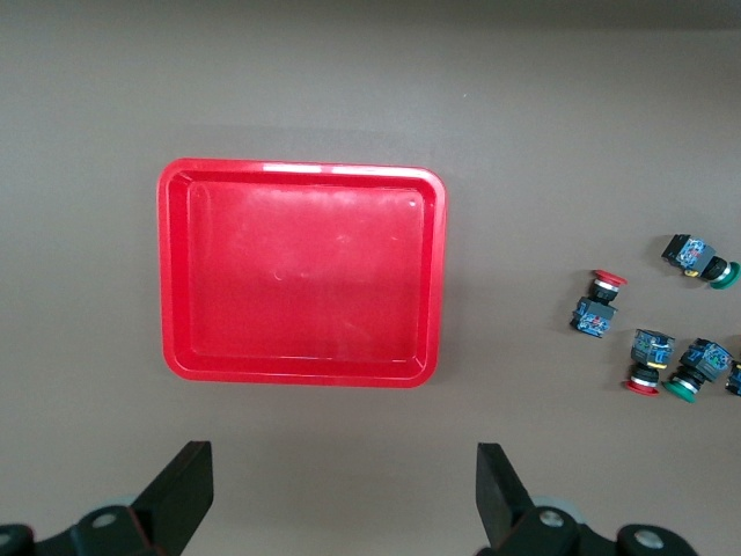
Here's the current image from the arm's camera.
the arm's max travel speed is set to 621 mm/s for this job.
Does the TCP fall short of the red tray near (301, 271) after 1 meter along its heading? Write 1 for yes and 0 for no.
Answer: 0
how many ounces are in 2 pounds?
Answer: 32 ounces
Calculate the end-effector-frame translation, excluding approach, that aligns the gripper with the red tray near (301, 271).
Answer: Approximately 0.08 meters left and 0.04 meters up.
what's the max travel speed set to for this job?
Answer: 621 mm/s
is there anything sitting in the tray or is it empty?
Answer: the tray is empty.
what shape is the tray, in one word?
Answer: rectangular
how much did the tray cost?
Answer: can't tell from the photo
